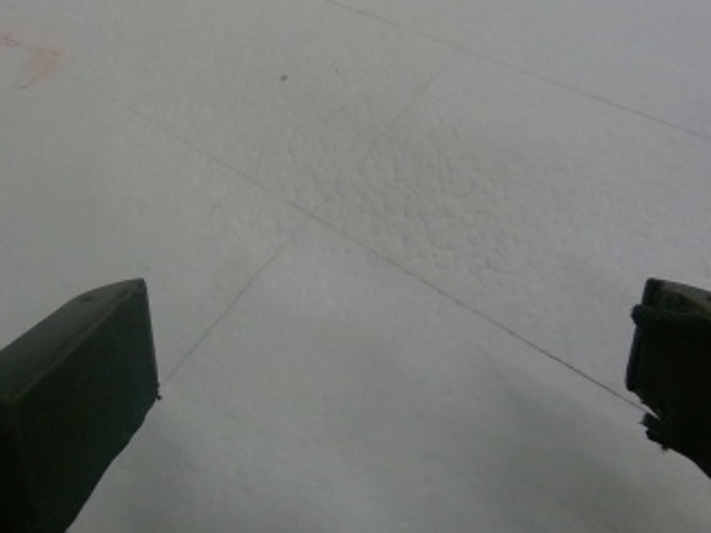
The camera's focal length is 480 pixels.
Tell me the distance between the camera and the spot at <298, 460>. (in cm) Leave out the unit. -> 12.6
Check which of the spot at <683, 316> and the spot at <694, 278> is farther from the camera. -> spot at <694, 278>
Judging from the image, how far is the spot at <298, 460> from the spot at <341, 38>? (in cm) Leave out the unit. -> 16.6
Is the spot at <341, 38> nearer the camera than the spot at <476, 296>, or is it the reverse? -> spot at <476, 296>
